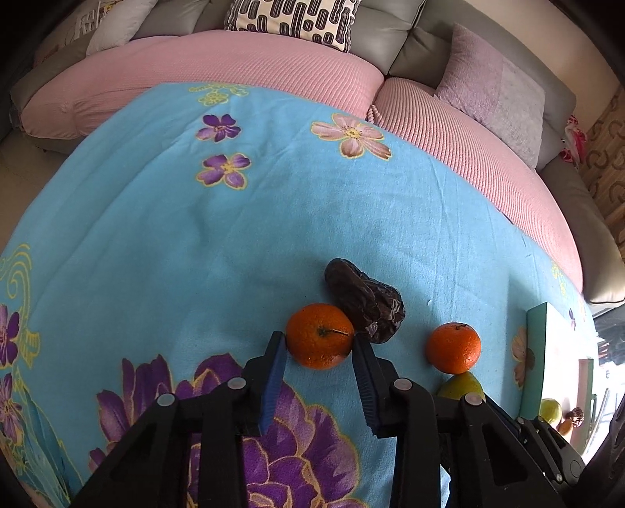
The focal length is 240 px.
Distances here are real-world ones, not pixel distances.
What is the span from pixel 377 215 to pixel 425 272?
0.060 meters

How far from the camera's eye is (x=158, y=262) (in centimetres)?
12.3

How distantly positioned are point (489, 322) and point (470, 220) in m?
0.115

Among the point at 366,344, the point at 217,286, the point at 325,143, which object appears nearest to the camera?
the point at 366,344

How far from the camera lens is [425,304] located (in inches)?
6.54

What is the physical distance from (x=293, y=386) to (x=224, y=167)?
0.532ft

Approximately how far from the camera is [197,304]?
12.2cm

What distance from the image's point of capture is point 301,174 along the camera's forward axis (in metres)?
0.181

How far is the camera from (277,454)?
0.330 feet

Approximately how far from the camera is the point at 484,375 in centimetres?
15.5

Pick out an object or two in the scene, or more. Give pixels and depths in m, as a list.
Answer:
- orange (319, 337): 0.109 m
- green fruit (461, 387): 0.121 m
- dark wrinkled fruit (364, 301): 0.127 m

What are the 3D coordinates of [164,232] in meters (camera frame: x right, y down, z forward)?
(-0.098, -0.028, 0.131)

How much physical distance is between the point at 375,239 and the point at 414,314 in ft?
0.206

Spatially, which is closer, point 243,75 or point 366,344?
point 366,344

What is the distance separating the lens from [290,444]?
10.5cm

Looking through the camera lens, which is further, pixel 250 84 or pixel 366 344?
pixel 250 84

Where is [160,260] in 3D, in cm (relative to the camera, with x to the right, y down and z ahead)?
(-9.6, -0.9, 12.4)

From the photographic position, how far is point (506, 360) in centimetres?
16.8
